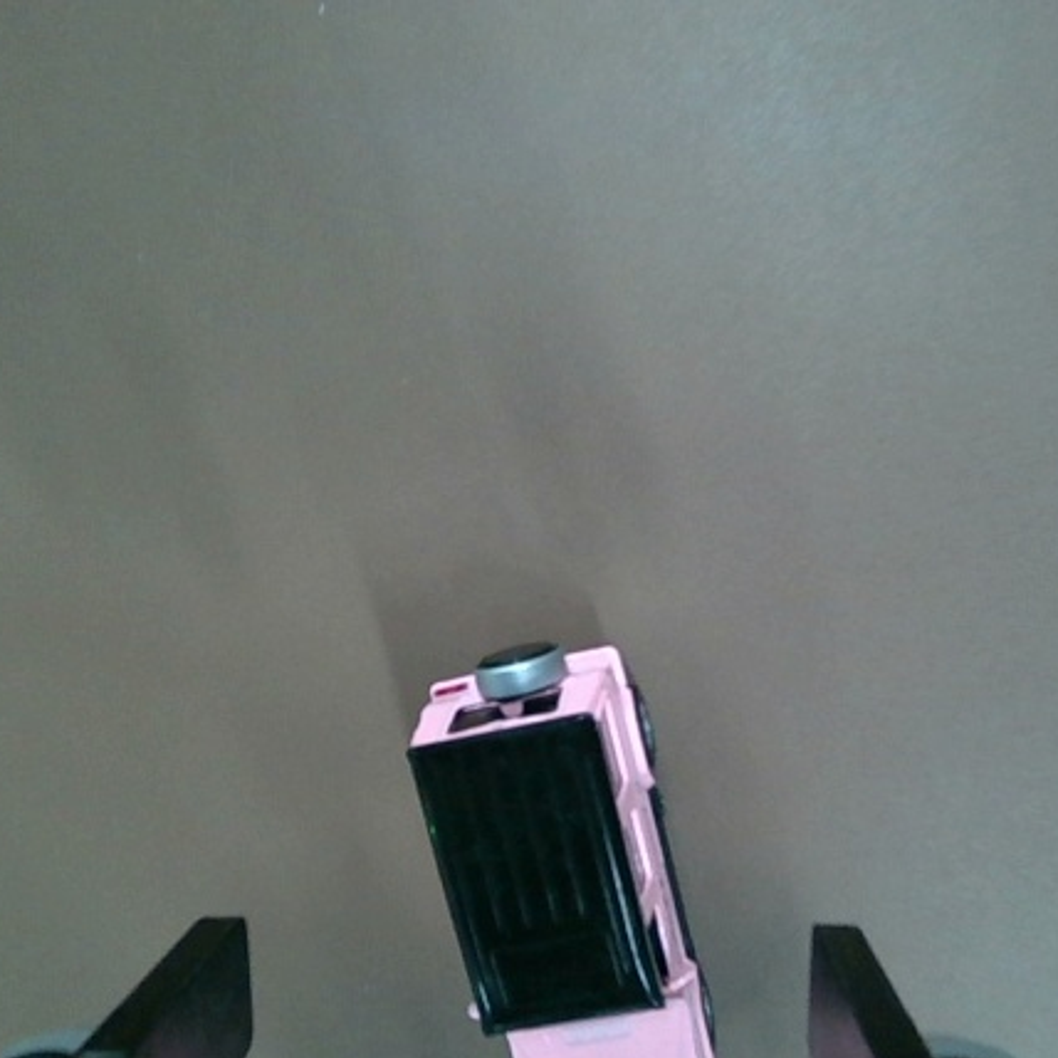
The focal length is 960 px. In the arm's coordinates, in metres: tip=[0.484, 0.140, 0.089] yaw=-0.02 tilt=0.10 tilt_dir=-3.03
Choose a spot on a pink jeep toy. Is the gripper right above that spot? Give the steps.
Pink jeep toy: pixel (532, 752)
Going straight down, the gripper lands at: (562, 869)
Error right in the picture ≈ -0.005 m
Error up in the picture ≈ 0.025 m
Picture right, in the arm's axes = (cos(yaw), sin(yaw)) = (cos(-0.02), sin(-0.02)) = (1.000, -0.020)
Picture up, in the arm's axes = (-sin(yaw), cos(yaw)) = (0.020, 1.000)
Move = error right × picture right + error up × picture up = -0.005 × (1.000, -0.020) + 0.025 × (0.020, 1.000) = (-0.005, 0.025) m
Target = tip + move = (0.484, 0.140) + (-0.005, 0.025) = (0.479, 0.165) m
Length of the move = √((-0.005)² + 0.025²) = 0.025 m
Lined up (within 0.02 m)? 0.025 ≥ 0.02, so no
